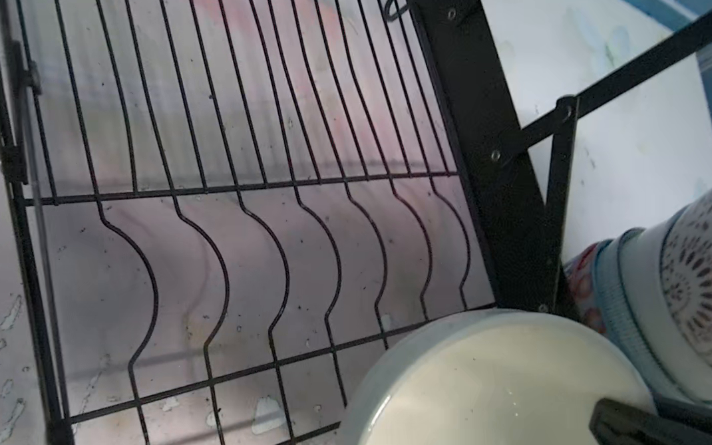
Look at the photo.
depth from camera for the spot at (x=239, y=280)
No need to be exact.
Roughly 24 cm from the viewpoint.

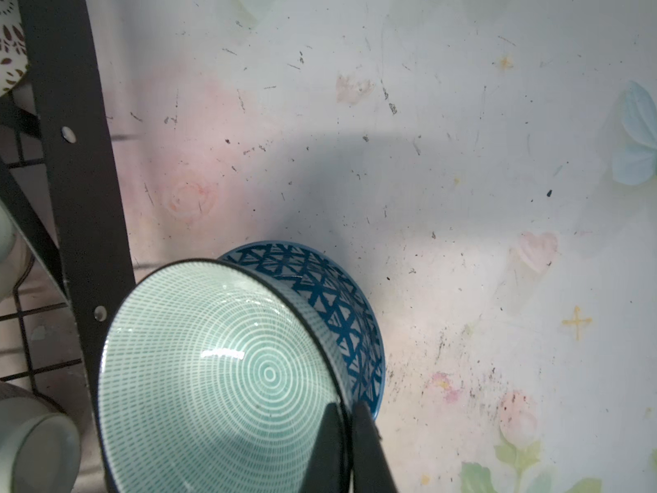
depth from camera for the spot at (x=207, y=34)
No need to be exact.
Roughly 23 cm from the viewpoint.

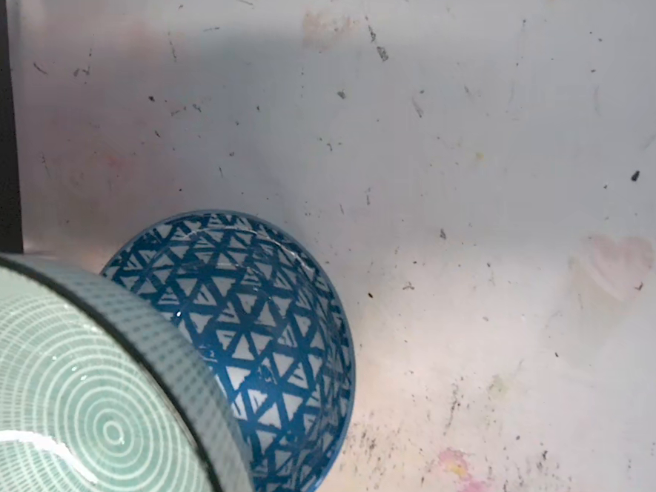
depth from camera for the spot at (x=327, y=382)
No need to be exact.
Roughly 17 cm from the viewpoint.

